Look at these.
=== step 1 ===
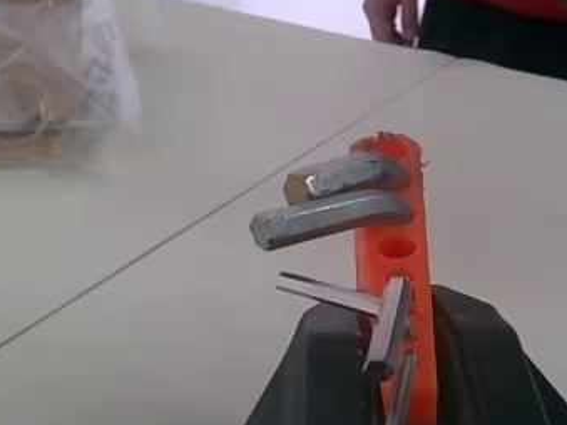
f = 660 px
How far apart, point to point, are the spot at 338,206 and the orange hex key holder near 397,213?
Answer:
8 mm
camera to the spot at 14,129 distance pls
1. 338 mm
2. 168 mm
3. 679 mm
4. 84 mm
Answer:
1.
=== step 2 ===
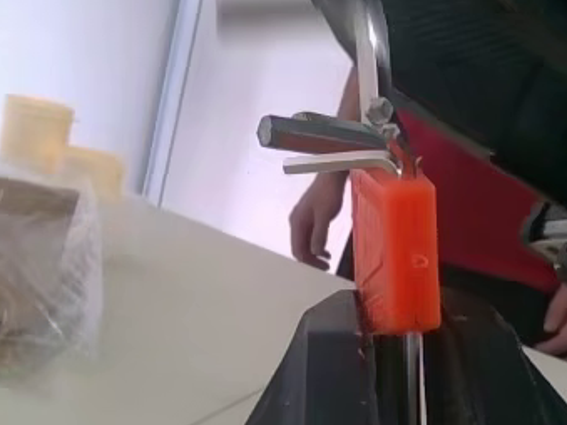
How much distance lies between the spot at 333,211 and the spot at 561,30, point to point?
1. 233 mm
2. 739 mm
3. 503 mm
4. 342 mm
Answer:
2.
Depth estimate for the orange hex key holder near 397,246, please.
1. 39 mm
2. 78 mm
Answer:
2.
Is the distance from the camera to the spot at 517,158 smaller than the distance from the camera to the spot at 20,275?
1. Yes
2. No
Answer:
1.
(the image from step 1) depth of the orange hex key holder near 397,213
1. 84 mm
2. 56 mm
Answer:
1.
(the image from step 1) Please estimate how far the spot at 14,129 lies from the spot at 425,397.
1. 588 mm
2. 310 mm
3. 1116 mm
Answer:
2.
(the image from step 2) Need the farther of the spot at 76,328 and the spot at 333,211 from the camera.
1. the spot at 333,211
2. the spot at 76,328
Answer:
1.
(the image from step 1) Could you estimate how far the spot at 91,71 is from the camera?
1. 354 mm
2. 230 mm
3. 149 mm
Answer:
1.
